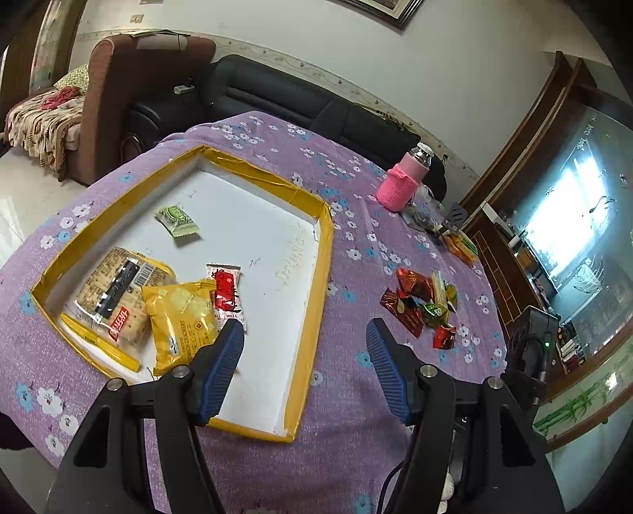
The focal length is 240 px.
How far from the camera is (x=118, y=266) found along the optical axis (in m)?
0.168

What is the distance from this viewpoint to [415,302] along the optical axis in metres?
0.346

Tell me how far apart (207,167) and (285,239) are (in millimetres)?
170

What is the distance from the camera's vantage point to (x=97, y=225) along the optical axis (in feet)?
0.540

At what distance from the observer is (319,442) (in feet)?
0.552

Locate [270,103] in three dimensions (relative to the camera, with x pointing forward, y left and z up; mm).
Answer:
(1295, 216, 975)

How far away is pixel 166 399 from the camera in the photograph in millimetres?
59

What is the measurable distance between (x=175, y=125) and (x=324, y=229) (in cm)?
119.2

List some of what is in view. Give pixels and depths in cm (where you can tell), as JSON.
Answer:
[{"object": "striped cracker pack", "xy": [115, 295], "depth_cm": 15.3}, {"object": "green sachet", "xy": [176, 222], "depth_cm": 23.2}, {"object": "yellow cracker bag", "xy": [180, 320], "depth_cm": 15.8}, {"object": "red-and-white sachet", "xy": [226, 291], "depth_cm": 21.7}, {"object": "yellow-rimmed tray", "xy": [323, 253]}]

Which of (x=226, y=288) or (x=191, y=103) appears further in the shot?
(x=191, y=103)

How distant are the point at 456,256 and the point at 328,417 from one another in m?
0.596

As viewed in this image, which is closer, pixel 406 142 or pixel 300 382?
pixel 300 382

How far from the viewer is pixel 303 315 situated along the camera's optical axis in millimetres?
256

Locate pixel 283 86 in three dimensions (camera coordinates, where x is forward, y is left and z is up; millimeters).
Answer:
(1243, 131, 1081)

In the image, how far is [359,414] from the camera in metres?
0.203

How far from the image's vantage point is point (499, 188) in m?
1.177

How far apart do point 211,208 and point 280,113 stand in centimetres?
132.9

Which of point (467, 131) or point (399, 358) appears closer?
point (399, 358)
